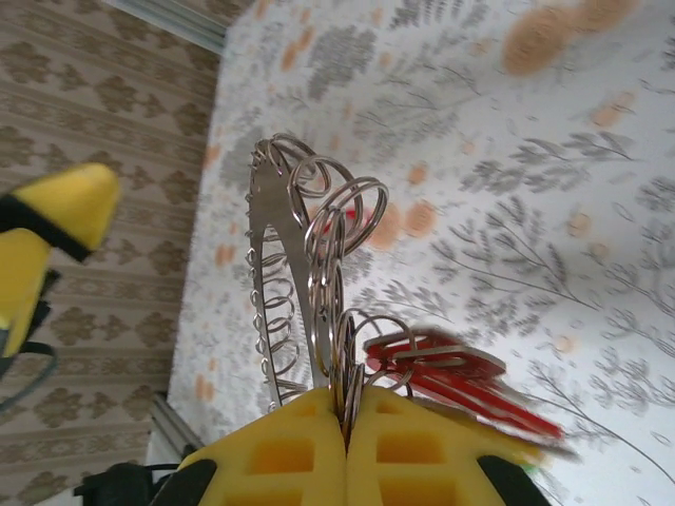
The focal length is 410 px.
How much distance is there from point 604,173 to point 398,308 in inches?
6.70

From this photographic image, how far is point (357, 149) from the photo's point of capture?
1.327 feet

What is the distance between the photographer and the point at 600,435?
0.681 feet

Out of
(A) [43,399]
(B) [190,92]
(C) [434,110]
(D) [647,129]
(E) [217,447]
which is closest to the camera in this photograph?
(E) [217,447]

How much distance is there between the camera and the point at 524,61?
0.273 m

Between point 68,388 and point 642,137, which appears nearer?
point 642,137

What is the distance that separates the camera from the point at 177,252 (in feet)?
2.703

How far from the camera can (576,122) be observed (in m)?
0.240

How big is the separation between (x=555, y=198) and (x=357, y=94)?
244 millimetres

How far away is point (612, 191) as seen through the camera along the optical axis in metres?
0.220

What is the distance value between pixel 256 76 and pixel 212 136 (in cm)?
17.2

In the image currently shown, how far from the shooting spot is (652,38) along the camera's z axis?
21.6 centimetres

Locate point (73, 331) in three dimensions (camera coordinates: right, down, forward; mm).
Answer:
(-470, 139, 717)

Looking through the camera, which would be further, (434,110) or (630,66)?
(434,110)

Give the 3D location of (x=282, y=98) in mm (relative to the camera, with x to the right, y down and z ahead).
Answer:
(-79, -207, 552)

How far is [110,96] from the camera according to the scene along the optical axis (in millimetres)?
745

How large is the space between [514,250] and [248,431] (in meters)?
0.229
